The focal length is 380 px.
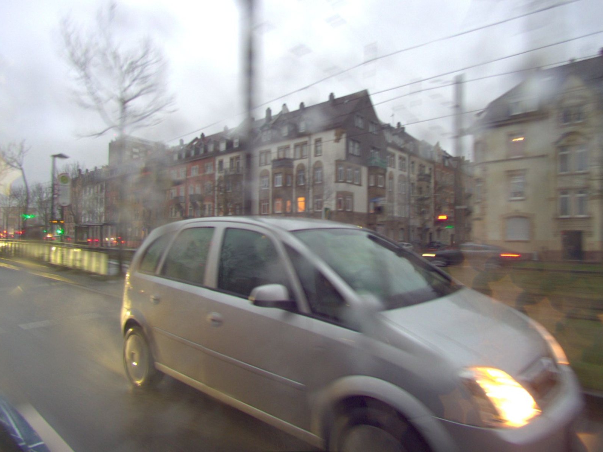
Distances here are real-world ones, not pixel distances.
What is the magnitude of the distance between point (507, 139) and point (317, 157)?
2198 centimetres

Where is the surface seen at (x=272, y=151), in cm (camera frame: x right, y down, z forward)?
(-413, -1038, 5369)

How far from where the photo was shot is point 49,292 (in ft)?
32.2

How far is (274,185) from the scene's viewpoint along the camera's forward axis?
51852 mm

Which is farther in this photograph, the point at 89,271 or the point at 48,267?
the point at 48,267

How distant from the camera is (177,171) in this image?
70.9 metres

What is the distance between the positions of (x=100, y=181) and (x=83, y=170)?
7.62 ft

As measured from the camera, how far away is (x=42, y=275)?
13.2 metres

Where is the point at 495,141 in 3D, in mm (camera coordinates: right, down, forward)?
(17671, -7514, 34041)

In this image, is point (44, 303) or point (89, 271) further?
point (89, 271)

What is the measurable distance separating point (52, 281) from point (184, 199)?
58.8 meters

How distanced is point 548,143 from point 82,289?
3480 centimetres

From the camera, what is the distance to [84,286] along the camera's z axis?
35.4ft

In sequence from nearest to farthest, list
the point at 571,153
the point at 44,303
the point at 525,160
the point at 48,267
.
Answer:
1. the point at 44,303
2. the point at 48,267
3. the point at 571,153
4. the point at 525,160

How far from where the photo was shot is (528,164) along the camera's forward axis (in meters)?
32.2

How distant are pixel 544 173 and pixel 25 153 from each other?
36.9m

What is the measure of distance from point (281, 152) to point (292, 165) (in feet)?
11.3

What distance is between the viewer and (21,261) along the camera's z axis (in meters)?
17.8

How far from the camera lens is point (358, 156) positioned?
48512mm

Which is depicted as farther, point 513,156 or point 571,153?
point 513,156

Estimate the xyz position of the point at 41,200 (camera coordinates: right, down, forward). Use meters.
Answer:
(-35.83, -3.49, 52.14)

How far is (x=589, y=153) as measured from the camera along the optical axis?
2936cm

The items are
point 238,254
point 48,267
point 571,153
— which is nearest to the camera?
point 238,254
